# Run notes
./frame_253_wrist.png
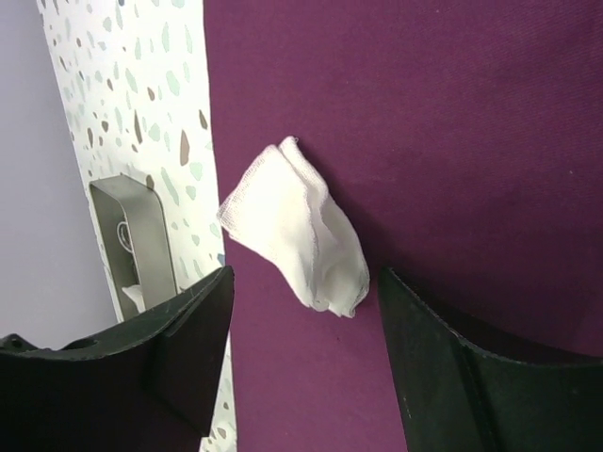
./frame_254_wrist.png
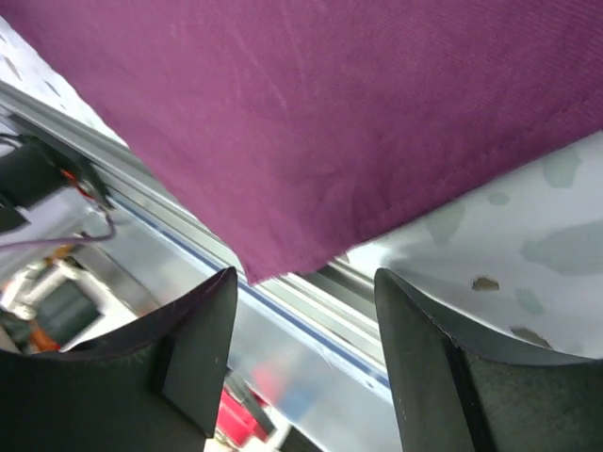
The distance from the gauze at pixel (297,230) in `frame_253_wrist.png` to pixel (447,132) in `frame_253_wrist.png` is 6.9 cm.
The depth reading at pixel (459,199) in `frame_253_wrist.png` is 11.6 cm.
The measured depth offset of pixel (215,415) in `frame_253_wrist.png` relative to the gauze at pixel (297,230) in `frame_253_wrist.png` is 21.6 cm.
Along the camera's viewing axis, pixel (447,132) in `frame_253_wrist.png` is 11.2 cm out.
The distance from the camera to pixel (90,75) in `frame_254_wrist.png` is 20.6 cm.
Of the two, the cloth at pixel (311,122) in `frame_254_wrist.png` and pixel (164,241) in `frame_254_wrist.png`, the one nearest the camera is the cloth at pixel (311,122) in `frame_254_wrist.png`.
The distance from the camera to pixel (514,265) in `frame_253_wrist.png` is 11.0 cm.
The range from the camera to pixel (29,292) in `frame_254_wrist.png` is 133.5 cm.
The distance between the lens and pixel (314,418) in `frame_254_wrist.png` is 48.6 cm.
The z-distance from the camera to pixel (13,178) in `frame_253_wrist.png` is 45.3 cm.
